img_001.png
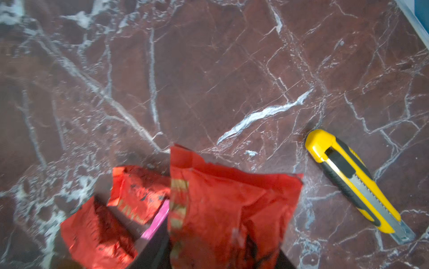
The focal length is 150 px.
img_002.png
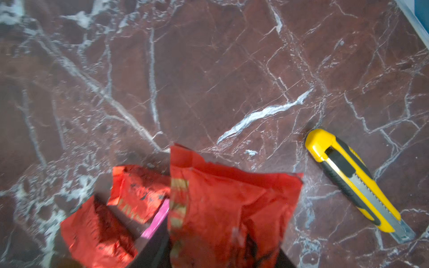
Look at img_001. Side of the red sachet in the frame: left.
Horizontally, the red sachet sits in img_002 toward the left.
